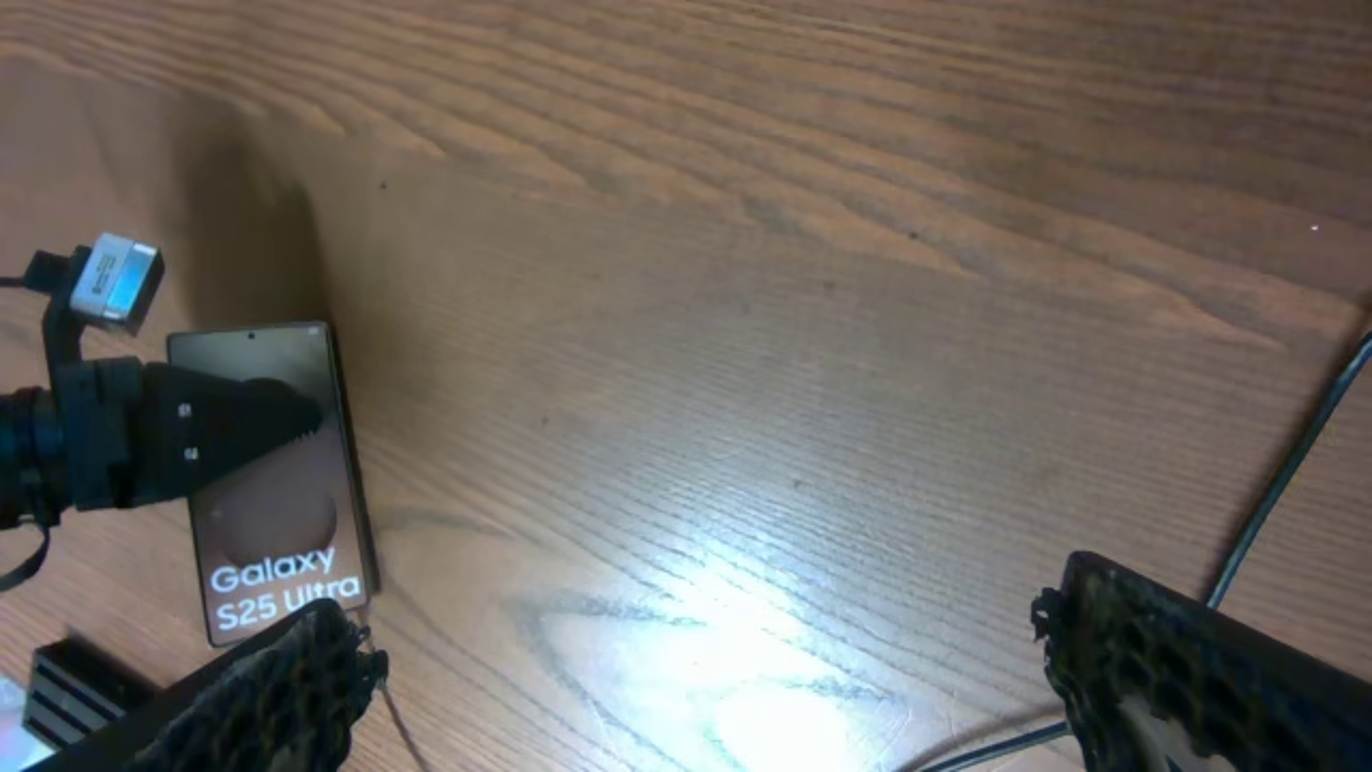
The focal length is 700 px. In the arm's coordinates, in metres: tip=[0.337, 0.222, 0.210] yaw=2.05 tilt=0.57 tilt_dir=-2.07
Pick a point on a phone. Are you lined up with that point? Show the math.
Phone: pixel (279, 515)
Spot straight below the gripper: (852, 480)
Error right in the picture ~ -0.294 m
Error up in the picture ~ -0.028 m
Picture right, in the arm's axes = (cos(yaw), sin(yaw)) = (cos(2.05), sin(2.05)) = (-0.461, 0.887)
Picture up, in the arm's axes = (-sin(yaw), cos(yaw)) = (-0.887, -0.461)
Move = error right * picture right + error up * picture up = -0.294 * (-0.461, 0.887) + (-0.028) * (-0.887, -0.461) = (0.160, -0.248) m
New position = tip + move = (0.337, 0.222) + (0.160, -0.248) = (0.497, -0.026) m
Length of the move = sqrt(0.160**2 + (-0.248)**2) = 0.295 m
Lined up (within 0.02 m)? 0.295 >= 0.02, so no
